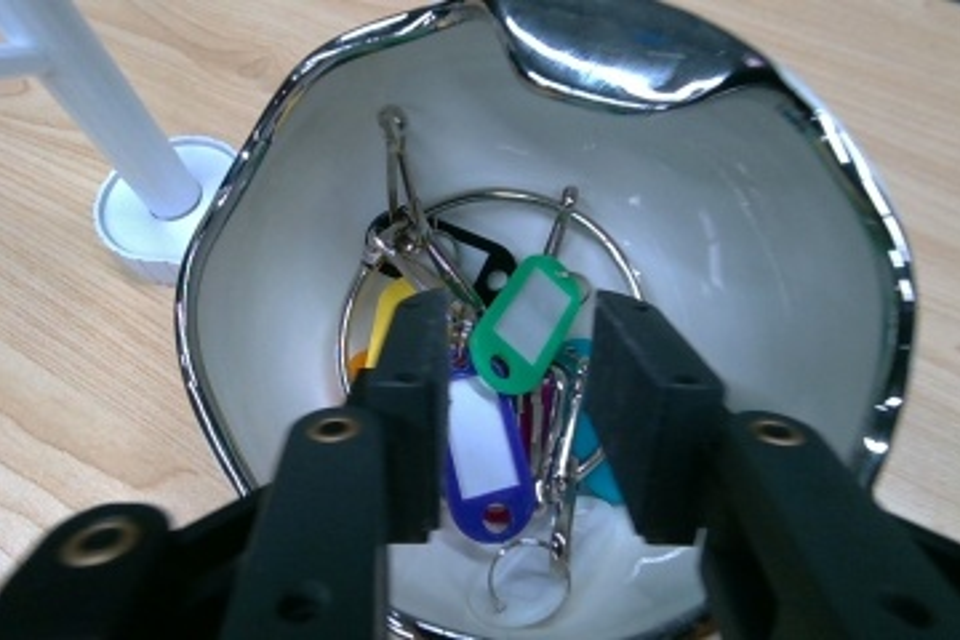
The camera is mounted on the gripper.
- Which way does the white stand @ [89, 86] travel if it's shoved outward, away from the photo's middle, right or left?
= left
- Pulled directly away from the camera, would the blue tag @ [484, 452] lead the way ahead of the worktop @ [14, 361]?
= no
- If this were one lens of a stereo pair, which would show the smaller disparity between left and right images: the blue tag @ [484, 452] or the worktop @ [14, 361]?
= the worktop
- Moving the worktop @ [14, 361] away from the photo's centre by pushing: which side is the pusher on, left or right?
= right
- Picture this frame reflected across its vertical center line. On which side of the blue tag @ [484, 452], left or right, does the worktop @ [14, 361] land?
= right
